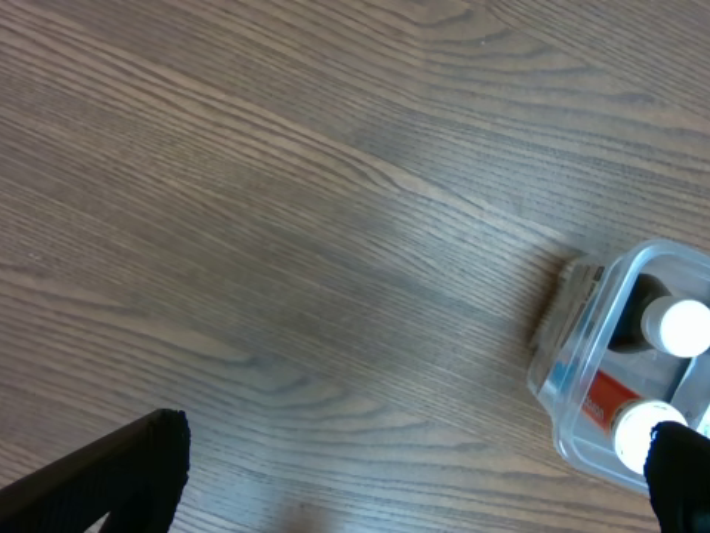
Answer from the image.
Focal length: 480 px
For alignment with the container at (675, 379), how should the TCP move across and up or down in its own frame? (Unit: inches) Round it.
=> right by 8 in, down by 7 in
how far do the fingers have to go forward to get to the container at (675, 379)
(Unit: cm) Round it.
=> 22 cm
